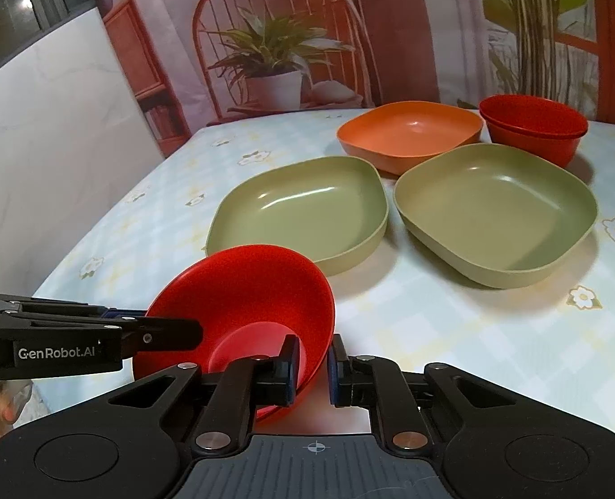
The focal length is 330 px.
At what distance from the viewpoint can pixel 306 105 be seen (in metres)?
0.659

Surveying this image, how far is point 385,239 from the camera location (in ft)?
0.901

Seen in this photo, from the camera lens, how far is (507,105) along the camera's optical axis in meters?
0.312

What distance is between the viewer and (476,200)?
0.276m

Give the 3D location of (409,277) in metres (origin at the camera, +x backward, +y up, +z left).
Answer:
(-0.243, -0.020, -0.074)

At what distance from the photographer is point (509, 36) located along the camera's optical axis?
0.388 metres

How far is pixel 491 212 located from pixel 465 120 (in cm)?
15.5

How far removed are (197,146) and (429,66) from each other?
0.452 meters

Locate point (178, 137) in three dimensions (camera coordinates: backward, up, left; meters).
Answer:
(-0.886, 0.317, 0.363)

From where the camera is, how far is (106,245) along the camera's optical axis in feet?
1.541

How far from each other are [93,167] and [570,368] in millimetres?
1171

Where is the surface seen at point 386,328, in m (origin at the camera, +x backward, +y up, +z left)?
(-0.222, -0.053, -0.052)

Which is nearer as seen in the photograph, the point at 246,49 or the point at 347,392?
the point at 347,392

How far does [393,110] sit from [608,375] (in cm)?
38.0

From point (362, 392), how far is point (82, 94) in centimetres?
111.3

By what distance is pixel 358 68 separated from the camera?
556 mm

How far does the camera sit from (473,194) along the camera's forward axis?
28.2 centimetres

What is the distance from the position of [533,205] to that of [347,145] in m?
0.197

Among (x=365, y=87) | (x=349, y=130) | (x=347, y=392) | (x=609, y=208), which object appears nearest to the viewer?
(x=347, y=392)

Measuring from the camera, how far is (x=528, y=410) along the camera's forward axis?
0.058m

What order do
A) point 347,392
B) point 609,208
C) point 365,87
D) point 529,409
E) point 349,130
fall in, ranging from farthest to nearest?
1. point 365,87
2. point 349,130
3. point 609,208
4. point 347,392
5. point 529,409

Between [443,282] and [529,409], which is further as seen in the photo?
[443,282]

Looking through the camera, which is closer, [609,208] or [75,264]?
[609,208]
